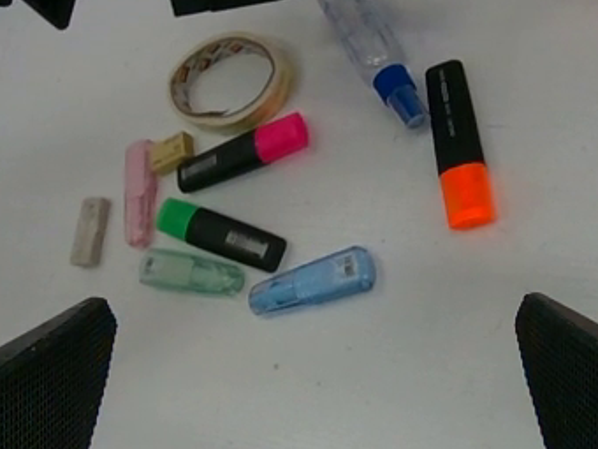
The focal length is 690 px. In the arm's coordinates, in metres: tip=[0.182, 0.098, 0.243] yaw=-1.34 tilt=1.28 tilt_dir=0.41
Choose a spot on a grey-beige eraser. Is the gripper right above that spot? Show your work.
Grey-beige eraser: at (94, 208)
Where the gripper would land: (562, 386)
Error right in the picture ≈ -0.332 m
Error up in the picture ≈ 0.151 m
Picture right, in the arm's axes = (cos(yaw), sin(yaw)) = (cos(-1.34), sin(-1.34)) = (0.229, -0.973)
Picture up, in the arm's axes = (-sin(yaw), cos(yaw)) = (0.973, 0.229)
Move = error right * picture right + error up * picture up = -0.332 * (0.229, -0.973) + 0.151 * (0.973, 0.229) = (0.071, 0.358) m
Target = tip + move = (0.182, 0.098) + (0.071, 0.358) = (0.253, 0.456) m
Length of the move = sqrt(0.071^2 + 0.358^2) = 0.365 m
Lined up (within 0.02 m)? 0.365 >= 0.02, so no
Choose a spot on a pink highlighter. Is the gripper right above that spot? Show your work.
Pink highlighter: at (141, 182)
Where the gripper would land: (562, 386)
Error right in the picture ≈ -0.283 m
Error up in the picture ≈ 0.162 m
Picture right, in the arm's axes = (cos(yaw), sin(yaw)) = (cos(-1.34), sin(-1.34)) = (0.229, -0.973)
Picture up, in the arm's axes = (-sin(yaw), cos(yaw)) = (0.973, 0.229)
Move = error right * picture right + error up * picture up = -0.283 * (0.229, -0.973) + 0.162 * (0.973, 0.229) = (0.093, 0.312) m
Target = tip + move = (0.182, 0.098) + (0.093, 0.312) = (0.275, 0.410) m
Length of the move = sqrt(0.093^2 + 0.312^2) = 0.326 m
Lined up (within 0.02 m)? 0.326 >= 0.02, so no
